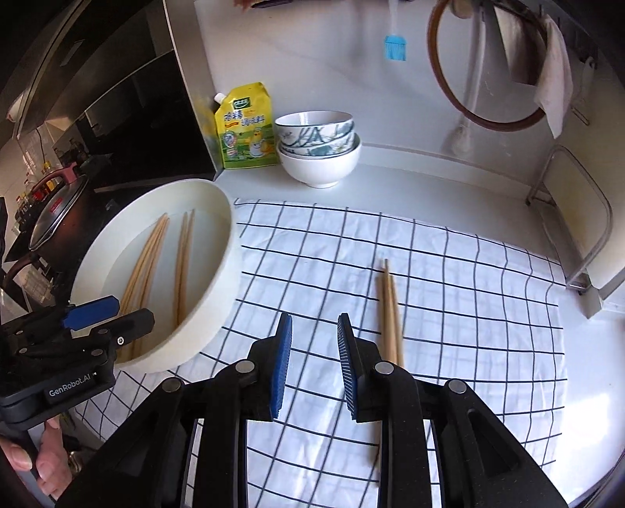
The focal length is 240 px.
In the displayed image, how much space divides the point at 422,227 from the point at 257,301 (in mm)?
230

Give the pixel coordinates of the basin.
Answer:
(219,250)

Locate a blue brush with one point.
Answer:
[395, 47]

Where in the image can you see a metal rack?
(586, 219)

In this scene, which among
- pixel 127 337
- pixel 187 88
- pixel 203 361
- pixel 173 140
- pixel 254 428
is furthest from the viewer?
pixel 173 140

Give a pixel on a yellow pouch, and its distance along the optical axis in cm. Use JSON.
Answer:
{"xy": [246, 129], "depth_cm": 40.9}

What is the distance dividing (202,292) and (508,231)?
48.2 centimetres

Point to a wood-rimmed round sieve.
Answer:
(484, 63)

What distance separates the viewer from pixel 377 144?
1.313ft

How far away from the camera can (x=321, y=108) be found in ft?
1.204

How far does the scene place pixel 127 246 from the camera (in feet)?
1.074

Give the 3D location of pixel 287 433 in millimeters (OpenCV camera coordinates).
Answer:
(-26, 162, 189)

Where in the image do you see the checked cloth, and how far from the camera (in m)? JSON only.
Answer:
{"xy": [469, 313], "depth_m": 0.242}

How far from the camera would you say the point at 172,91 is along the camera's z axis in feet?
0.956

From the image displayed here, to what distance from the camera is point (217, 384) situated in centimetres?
6.7

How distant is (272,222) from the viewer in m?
0.343

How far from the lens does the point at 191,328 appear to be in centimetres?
18.9

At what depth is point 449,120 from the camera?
1.024ft

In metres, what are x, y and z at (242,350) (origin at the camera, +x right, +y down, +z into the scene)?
(-0.078, 0.092, 0.243)

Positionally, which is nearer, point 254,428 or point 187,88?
point 254,428

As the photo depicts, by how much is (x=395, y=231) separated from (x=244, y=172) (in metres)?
0.328

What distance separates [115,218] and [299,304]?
343 millimetres
